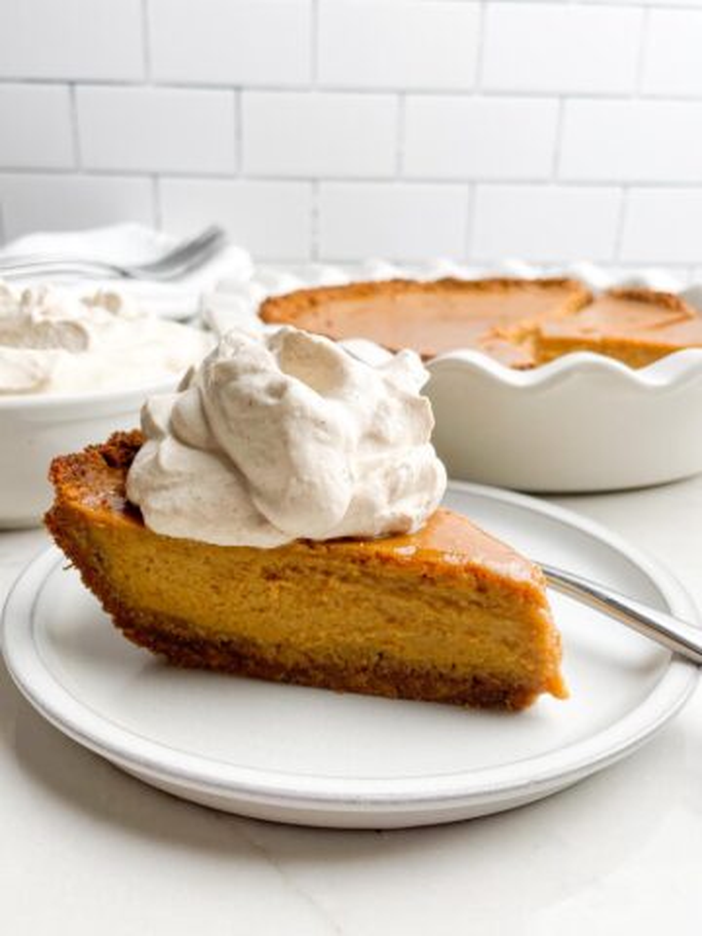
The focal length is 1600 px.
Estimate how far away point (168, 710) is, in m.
0.33
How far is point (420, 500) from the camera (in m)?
0.35
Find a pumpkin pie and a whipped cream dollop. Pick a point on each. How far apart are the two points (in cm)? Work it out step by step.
Pumpkin pie: pixel (351, 617), depth: about 34.6 cm
Whipped cream dollop: pixel (287, 445), depth: about 33.0 cm
Difference across the image: about 3.9 cm
Depth difference = 34.6 - 33.0 = 1.6 cm
Distance = sqrt(difference across the image^2 + depth difference^2) = sqrt(3.9^2 + 1.6^2) = 4.2 cm
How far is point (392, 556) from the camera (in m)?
0.34
